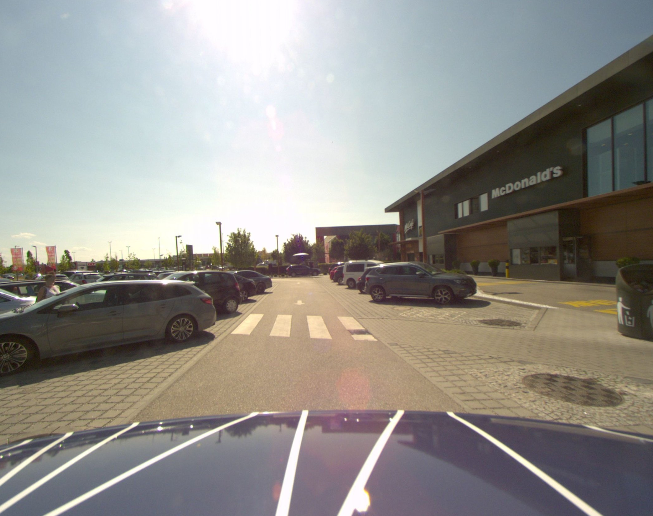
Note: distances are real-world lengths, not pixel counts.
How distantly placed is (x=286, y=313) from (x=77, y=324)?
6.64 meters

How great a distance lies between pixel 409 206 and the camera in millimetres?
38555

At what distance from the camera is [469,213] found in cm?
2601

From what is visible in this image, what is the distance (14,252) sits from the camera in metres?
45.8

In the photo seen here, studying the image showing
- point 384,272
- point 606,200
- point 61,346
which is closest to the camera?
point 61,346

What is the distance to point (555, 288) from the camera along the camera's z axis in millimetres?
14512

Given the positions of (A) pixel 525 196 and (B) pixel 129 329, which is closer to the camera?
(B) pixel 129 329

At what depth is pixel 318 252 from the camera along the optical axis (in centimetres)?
7377

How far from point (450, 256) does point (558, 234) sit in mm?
11660

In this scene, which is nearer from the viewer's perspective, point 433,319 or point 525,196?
point 433,319

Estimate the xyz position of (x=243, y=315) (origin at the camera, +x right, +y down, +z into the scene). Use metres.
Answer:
(-3.13, 2.15, 10.22)

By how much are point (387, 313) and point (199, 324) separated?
6353 millimetres

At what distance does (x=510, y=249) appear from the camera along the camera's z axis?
63.3 ft

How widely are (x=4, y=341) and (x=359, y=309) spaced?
967 centimetres

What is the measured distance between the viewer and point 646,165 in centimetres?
1335

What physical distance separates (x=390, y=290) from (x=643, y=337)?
7129mm

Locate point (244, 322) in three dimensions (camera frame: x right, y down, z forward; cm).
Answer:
(-273, 212, 907)

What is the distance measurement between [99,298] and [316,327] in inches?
209

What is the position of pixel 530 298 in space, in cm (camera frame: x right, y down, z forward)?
(819, 165, 1204)

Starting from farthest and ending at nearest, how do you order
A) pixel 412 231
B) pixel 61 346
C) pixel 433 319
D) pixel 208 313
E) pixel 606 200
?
pixel 412 231
pixel 606 200
pixel 433 319
pixel 208 313
pixel 61 346

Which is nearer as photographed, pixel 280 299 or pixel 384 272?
pixel 384 272

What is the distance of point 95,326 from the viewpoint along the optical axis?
15.8ft

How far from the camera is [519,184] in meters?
19.7
